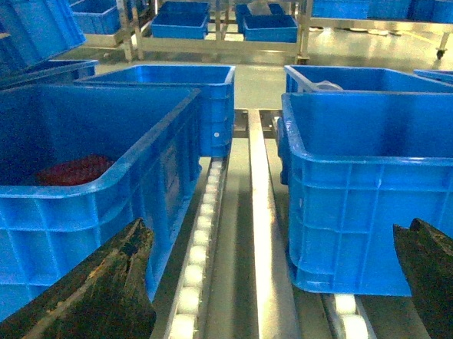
the blue crate at (54, 227) L/R of the gripper: Left
the blue crate at (54, 227) axial distance ahead of gripper: 8.3 cm
